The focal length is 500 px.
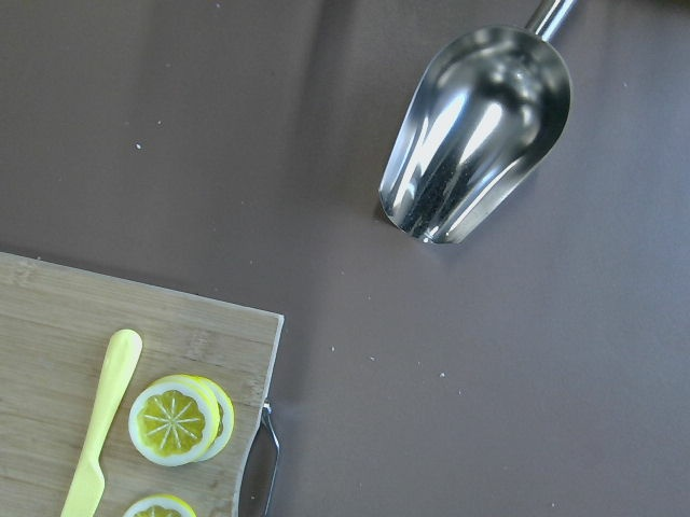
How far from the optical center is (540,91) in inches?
12.63

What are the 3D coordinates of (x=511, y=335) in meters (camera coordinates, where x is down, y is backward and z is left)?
(0.056, -0.353, -0.117)

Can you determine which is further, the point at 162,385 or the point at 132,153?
the point at 132,153

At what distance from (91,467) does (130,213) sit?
7.05 inches

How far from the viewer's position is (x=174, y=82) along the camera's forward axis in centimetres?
36.4

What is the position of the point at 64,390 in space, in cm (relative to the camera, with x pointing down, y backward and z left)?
(9.4, -34.8, 19.8)

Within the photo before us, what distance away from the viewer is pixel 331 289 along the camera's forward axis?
0.358m

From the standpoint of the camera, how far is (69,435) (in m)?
0.348

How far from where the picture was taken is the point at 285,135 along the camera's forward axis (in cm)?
36.1

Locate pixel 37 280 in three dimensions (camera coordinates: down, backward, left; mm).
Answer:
(17, -350, 217)

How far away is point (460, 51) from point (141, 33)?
0.756 feet

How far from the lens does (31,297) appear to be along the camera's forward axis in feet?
1.148

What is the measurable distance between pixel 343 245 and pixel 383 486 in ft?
0.571

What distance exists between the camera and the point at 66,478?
34.8cm

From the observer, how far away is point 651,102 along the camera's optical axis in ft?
1.149

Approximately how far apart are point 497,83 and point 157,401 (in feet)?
1.016

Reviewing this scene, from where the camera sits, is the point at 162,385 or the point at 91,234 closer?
the point at 162,385

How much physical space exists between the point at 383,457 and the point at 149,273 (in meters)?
0.214

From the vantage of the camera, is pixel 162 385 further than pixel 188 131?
No

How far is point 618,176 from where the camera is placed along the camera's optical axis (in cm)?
35.1

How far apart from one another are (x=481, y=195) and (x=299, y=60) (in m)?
0.163
